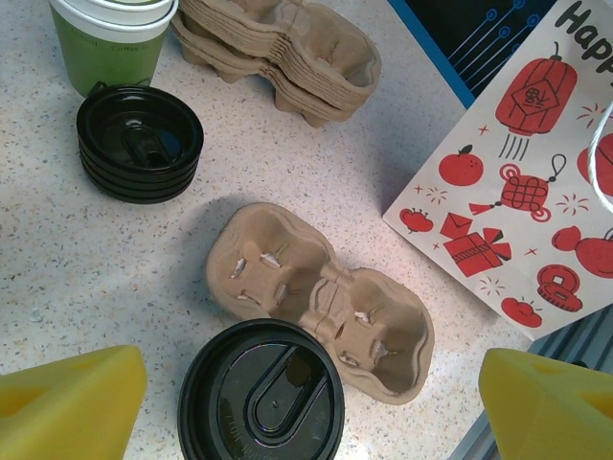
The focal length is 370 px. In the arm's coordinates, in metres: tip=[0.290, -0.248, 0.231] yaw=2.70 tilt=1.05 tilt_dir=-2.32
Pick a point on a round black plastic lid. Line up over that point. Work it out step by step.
Round black plastic lid: at (139, 129)
Spot straight below the gripper: (214, 394)
Offset right in the picture ≈ -0.068 m
Offset up in the picture ≈ 0.197 m
Picture right, in the arm's axes = (cos(yaw), sin(yaw)) = (cos(2.70), sin(2.70)) = (-0.904, 0.427)
Picture up, in the arm's axes = (-sin(yaw), cos(yaw)) = (-0.427, -0.904)
Move = offset right · picture right + offset up · picture up = -0.068 · (-0.904, 0.427) + 0.197 · (-0.427, -0.904) = (-0.023, -0.207) m
New position = tip + move = (0.290, -0.248) + (-0.023, -0.207) = (0.267, -0.455) m
Length of the move = √((-0.023)² + (-0.207)²) = 0.208 m
Lined up before moving (within 0.02 m)? 0.208 ≥ 0.02, so no
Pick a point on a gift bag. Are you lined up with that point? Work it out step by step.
Gift bag: at (501, 206)
Spot straight below the gripper: (214, 394)
Offset right in the picture ≈ 0.248 m
Offset up in the picture ≈ 0.171 m
Picture right, in the arm's axes = (cos(yaw), sin(yaw)) = (cos(2.70), sin(2.70)) = (-0.904, 0.427)
Picture up, in the arm's axes = (-sin(yaw), cos(yaw)) = (-0.427, -0.904)
Move = offset right · picture right + offset up · picture up = 0.248 · (-0.904, 0.427) + 0.171 · (-0.427, -0.904) = (-0.297, -0.049) m
New position = tip + move = (0.290, -0.248) + (-0.297, -0.049) = (-0.007, -0.297) m
Length of the move = √((-0.297)² + (-0.049)²) = 0.301 m
Lined up (within 0.02 m)? 0.301 ≥ 0.02, so no
